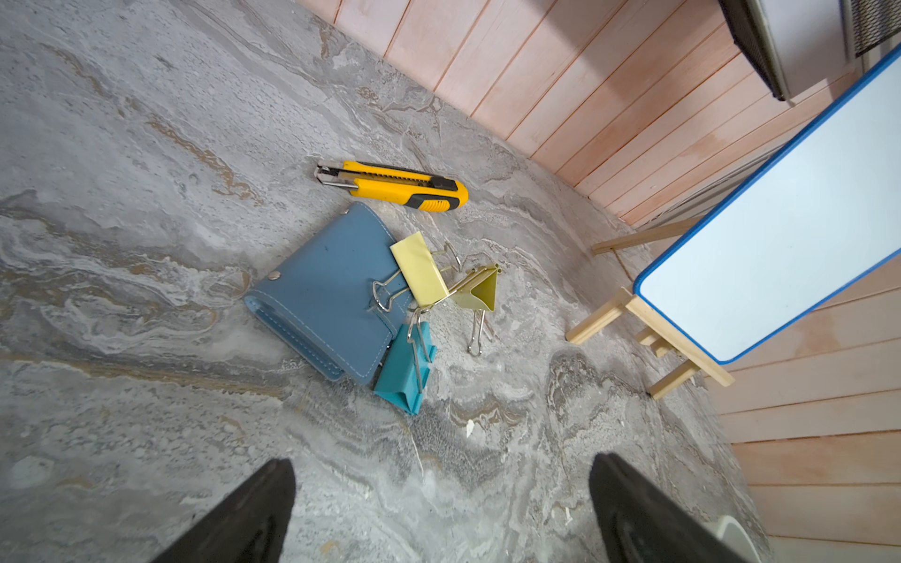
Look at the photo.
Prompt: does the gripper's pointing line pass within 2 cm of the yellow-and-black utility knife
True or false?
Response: False

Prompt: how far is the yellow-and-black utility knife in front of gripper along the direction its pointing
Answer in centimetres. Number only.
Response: 21.6

